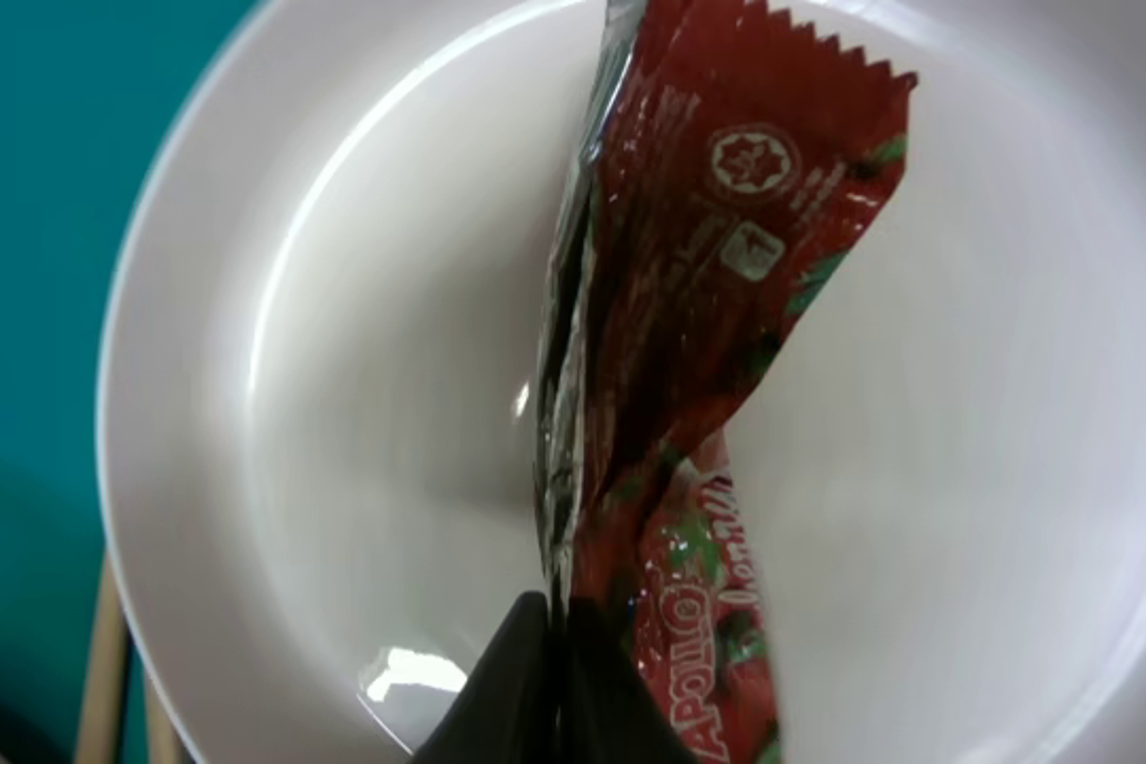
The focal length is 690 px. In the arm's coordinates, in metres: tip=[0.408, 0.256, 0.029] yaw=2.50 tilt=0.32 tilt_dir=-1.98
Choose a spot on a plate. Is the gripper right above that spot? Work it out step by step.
Plate: pixel (981, 433)
Spot straight below the gripper: (564, 566)
Gap right in the picture ≈ 0.066 m
Gap up in the picture ≈ 0.025 m
Picture right, in the arm's axes = (cos(yaw), sin(yaw)) = (cos(2.50), sin(2.50)) = (-0.801, 0.598)
Picture up, in the arm's axes = (-sin(yaw), cos(yaw)) = (-0.598, -0.801)
Move = gap right · picture right + gap up · picture up = 0.066 · (-0.801, 0.598) + 0.025 · (-0.598, -0.801) = (-0.068, 0.019) m
Target = tip + move = (0.408, 0.256) + (-0.068, 0.019) = (0.340, 0.275) m
Distance to move = √((-0.068)² + 0.019²) = 0.071 m
Lined up (within 0.02 m)? 0.071 ≥ 0.02, so no
